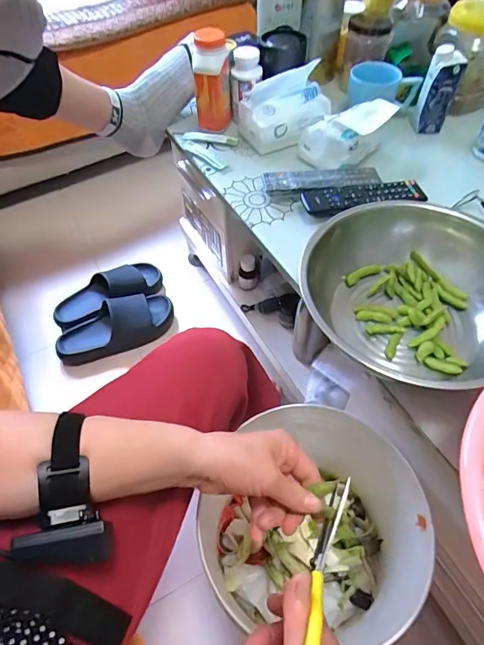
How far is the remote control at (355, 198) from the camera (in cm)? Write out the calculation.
Edges: (303, 205), (424, 192)
Physical size parallel to the image plane ≈ 19.2 cm
Size in the image = √((424 - 303)² + (205 - 192)²) = 122 px
Focal length ≈ 420 px
Distance from the camera = focal length · physical size / size in the image = 420 · 19.2 / 122 = 66.1 cm
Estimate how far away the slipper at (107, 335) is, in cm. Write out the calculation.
Edges: (55, 343), (173, 309)
Physical size parallel to the image plane ≈ 30.0 cm
Size in the image = √((173 - 55)² + (343 - 309)²) = 123 px
Distance from the camera = focal length · physical size / size in the image = 420 · 30.0 / 123 = 102.4 cm
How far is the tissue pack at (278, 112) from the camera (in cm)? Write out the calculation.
Edges: (238, 133), (327, 97)
Physical size parallel to the image plane ≈ 17.1 cm
Size in the image = √((327 - 238)² + (133 - 97)²) = 96 px
Distance from the camera = focal length · physical size / size in the image = 420 · 17.1 / 96 = 74.8 cm
